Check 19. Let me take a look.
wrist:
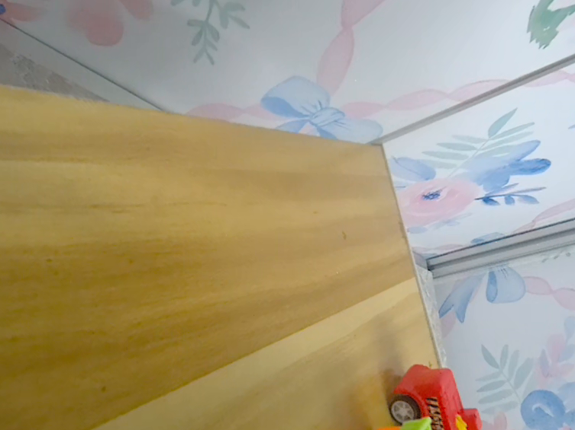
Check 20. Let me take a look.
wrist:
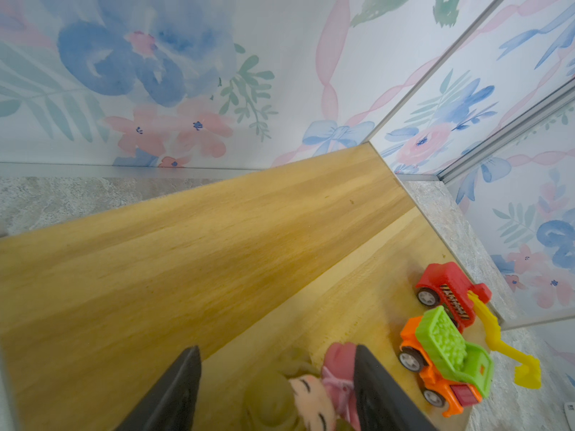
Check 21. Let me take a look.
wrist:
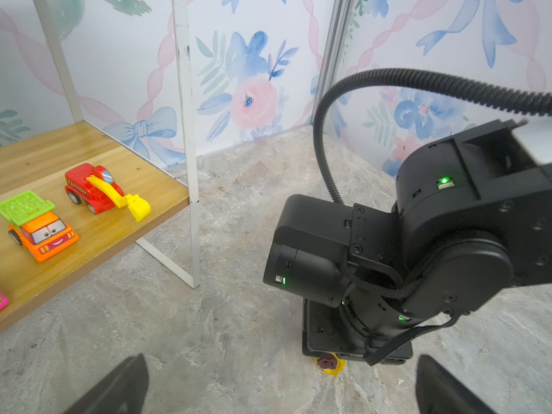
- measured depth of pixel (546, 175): 11.9 centimeters.
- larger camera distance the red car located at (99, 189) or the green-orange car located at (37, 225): The red car.
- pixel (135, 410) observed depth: 8.7 centimeters.
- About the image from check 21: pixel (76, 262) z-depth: 21.6 centimeters.
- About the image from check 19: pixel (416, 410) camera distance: 23.5 centimeters.
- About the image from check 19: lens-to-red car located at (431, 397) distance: 23.4 centimeters.
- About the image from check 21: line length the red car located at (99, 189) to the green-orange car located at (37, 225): 5.4 centimeters.
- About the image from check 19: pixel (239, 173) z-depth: 18.9 centimeters.
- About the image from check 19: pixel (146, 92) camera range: 41.8 centimeters.
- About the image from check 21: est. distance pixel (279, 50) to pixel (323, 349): 61.1 centimeters.
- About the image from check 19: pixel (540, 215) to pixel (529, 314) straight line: 15.7 centimeters.
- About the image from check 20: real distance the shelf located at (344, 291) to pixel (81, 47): 28.0 centimeters.
